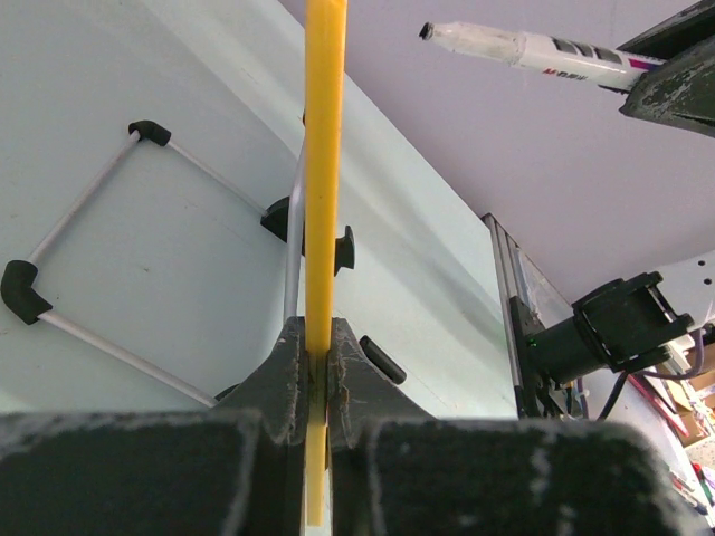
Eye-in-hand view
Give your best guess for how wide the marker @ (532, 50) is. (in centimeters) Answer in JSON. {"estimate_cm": 1.0}
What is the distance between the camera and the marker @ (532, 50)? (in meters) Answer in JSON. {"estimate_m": 0.144}
